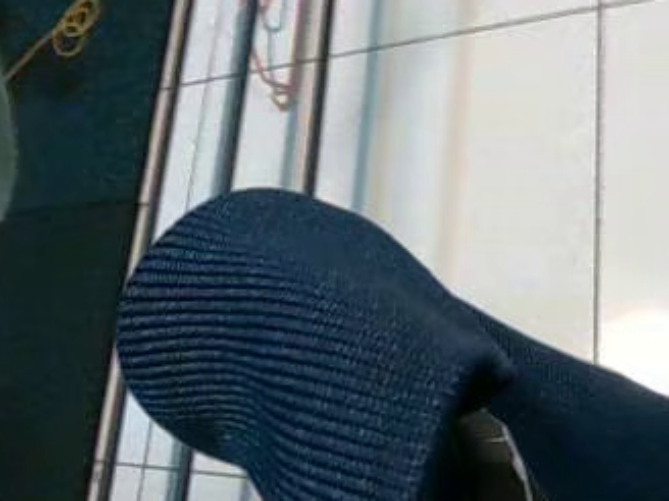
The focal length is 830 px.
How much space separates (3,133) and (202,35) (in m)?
0.74

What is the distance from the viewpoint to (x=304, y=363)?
76 mm

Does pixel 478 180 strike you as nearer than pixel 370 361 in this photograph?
No

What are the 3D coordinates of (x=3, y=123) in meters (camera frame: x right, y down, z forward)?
(-0.204, -0.078, 0.515)

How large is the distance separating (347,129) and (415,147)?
0.10 meters

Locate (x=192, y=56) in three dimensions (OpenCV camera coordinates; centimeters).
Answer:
(-20.6, -28.4, 121.8)

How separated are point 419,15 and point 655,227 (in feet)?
1.39

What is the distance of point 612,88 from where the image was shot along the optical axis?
2.992 ft

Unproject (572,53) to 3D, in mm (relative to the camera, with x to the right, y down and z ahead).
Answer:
(274, -226, 949)

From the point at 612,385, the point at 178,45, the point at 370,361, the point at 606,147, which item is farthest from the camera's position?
the point at 178,45

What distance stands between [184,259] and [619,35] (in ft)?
3.07

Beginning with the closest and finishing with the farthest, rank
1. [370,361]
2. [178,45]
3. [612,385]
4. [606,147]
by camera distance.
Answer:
[370,361] → [612,385] → [606,147] → [178,45]

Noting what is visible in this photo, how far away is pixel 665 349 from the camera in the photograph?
2.618 ft

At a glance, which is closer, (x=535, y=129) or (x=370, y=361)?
(x=370, y=361)

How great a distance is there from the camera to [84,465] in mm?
1089

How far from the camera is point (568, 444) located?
116mm

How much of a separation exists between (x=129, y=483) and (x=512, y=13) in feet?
2.47

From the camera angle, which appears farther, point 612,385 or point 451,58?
point 451,58

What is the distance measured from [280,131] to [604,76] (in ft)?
1.38

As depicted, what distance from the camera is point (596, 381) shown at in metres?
0.12

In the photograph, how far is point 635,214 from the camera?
0.85 meters

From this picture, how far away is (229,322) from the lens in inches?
3.39

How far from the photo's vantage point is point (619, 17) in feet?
3.08
